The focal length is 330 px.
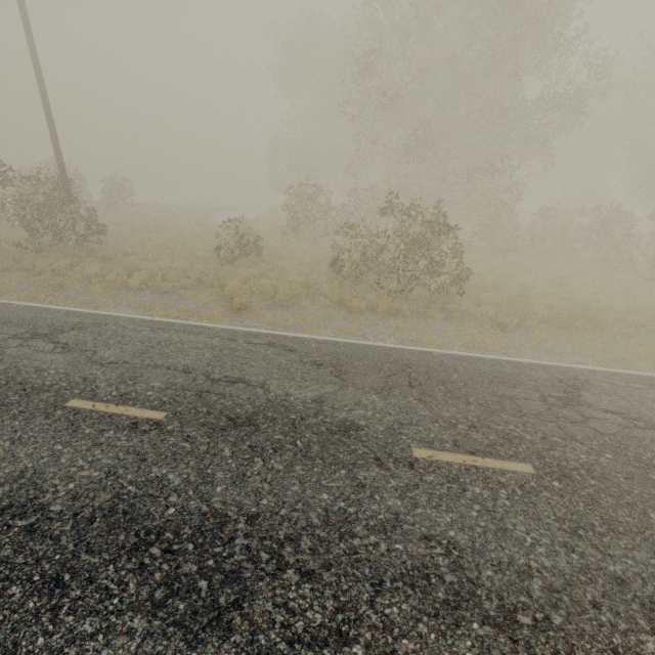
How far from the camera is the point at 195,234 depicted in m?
19.2

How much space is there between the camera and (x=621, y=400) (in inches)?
262

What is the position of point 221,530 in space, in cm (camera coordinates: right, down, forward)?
(-125, 239, 386)

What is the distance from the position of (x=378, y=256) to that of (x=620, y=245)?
509 inches

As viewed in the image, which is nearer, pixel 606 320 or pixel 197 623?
pixel 197 623

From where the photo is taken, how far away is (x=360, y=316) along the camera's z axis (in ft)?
33.2

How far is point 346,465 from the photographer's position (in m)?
4.77

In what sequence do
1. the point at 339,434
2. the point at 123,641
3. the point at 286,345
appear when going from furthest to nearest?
the point at 286,345 → the point at 339,434 → the point at 123,641

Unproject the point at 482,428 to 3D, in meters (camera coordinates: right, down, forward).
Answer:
(2.66, 1.73, 5.63)

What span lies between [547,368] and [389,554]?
6.20m

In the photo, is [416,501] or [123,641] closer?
[123,641]

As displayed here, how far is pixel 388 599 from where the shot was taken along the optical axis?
3344mm

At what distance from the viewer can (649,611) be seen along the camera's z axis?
336 centimetres

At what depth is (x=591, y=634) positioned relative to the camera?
318cm

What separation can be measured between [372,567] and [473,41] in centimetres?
1975

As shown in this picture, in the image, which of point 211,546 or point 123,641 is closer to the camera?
point 123,641

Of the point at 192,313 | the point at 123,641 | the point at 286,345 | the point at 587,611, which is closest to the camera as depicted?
the point at 123,641

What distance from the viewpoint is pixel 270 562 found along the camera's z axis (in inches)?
141

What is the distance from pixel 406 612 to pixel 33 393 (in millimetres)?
6713

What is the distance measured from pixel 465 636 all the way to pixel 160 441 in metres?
4.44

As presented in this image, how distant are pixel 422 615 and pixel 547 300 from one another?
1151 cm

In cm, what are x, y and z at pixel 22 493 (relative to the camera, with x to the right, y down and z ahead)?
(-385, 210, 413)

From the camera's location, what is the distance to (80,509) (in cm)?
400
